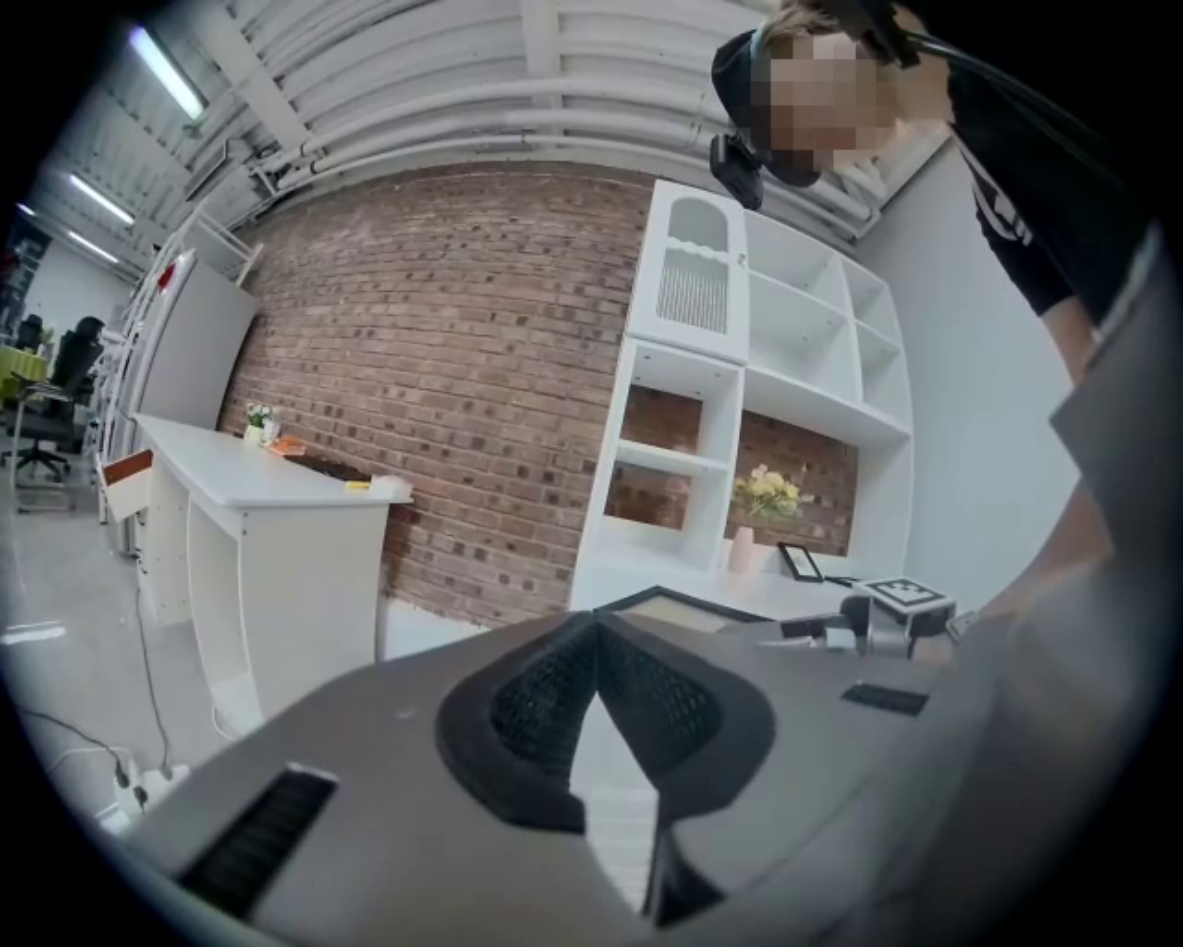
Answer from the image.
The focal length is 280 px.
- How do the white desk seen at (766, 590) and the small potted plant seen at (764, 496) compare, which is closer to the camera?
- the white desk
